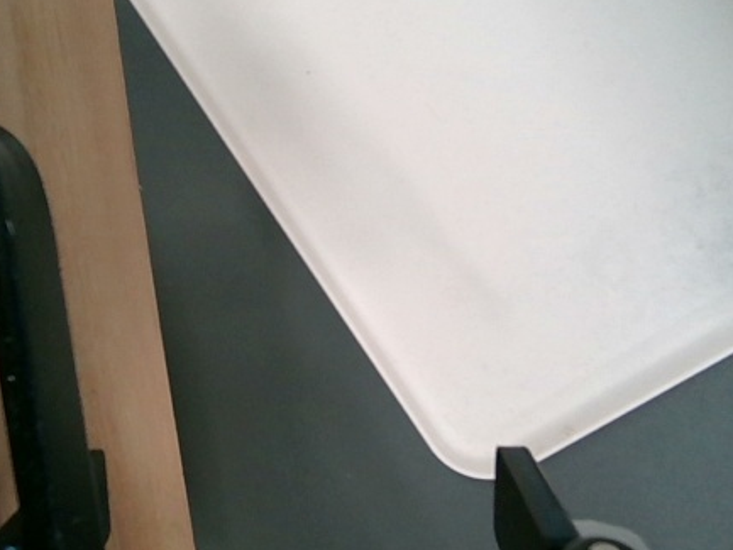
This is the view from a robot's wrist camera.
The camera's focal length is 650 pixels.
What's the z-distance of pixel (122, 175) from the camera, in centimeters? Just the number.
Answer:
21.3
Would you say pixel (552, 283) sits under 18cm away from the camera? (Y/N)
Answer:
N
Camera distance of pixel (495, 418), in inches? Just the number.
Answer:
14.6
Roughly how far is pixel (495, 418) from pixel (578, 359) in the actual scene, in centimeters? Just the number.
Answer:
5.6
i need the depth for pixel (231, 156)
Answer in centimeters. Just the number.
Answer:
37.6
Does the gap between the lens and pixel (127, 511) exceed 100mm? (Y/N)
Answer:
Y
